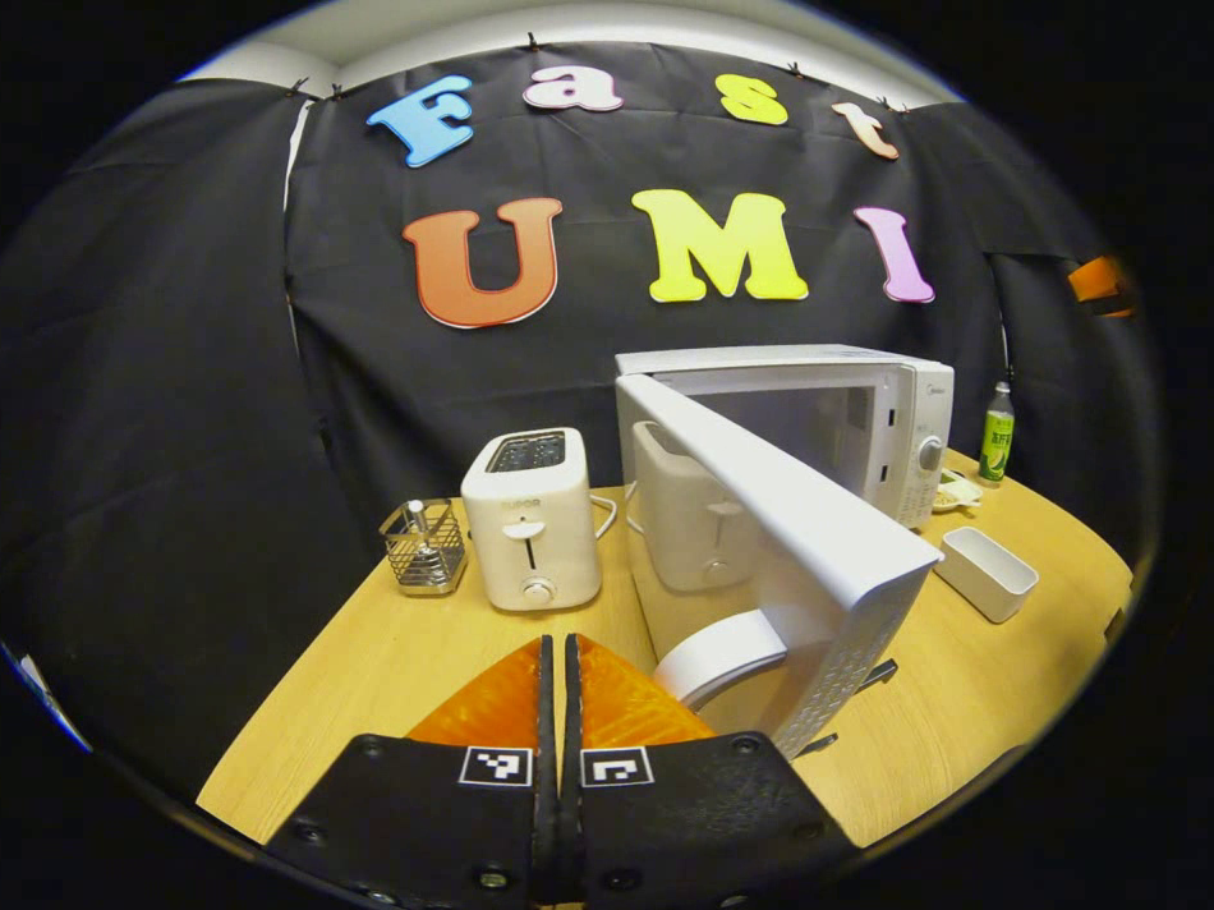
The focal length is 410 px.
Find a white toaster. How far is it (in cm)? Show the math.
Position in the image: (525, 490)
Endpoints: (470, 529), (590, 513)
Size in pixels = sqrt((590 - 470)**2 + (529 - 513)**2) = 121 px
Physical size ~ 10.7 cm
Distance = focal length * physical size / size in pixels = 410 * 10.7 / 121 = 36.3 cm
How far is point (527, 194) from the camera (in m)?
0.605
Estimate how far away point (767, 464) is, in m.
0.136
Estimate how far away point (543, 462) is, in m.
0.393
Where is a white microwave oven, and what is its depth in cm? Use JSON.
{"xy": [849, 404], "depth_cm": 40.6}
